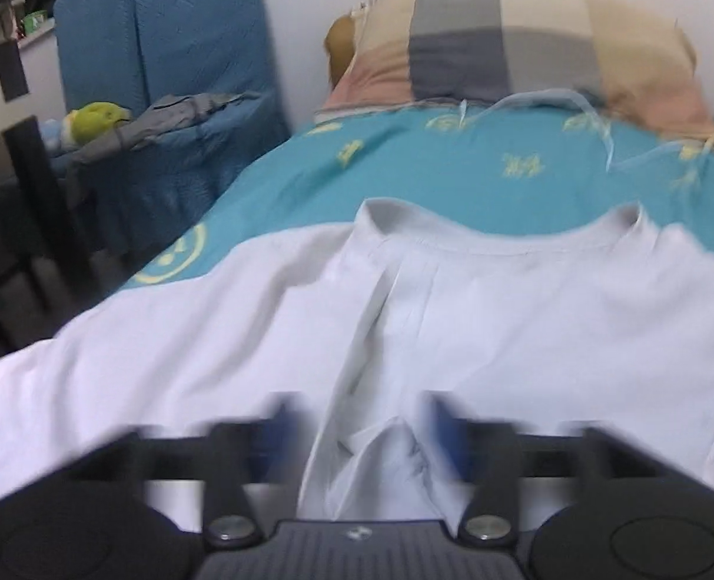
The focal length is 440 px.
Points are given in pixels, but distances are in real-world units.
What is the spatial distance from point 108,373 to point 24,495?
0.187 m

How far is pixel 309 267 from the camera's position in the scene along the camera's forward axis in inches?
10.81

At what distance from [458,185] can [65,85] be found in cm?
130.7

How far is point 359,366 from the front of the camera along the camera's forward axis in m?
0.188

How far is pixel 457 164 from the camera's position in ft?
1.446

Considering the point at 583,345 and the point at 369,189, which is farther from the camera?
the point at 369,189

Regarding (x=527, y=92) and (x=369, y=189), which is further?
(x=527, y=92)

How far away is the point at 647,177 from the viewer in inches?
15.05

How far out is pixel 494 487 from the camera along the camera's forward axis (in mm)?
66

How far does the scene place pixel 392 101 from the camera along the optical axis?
0.686 metres

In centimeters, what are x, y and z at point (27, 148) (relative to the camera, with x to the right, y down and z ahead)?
(-49.1, -21.3, 49.1)

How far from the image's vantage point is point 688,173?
39.1 cm

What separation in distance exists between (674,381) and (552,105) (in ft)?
1.949

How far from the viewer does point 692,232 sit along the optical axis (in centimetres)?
29.3

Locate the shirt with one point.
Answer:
(530, 322)

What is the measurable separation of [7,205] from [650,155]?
52.85 inches

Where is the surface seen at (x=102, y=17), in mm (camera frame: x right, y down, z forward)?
(-727, -780, 911)
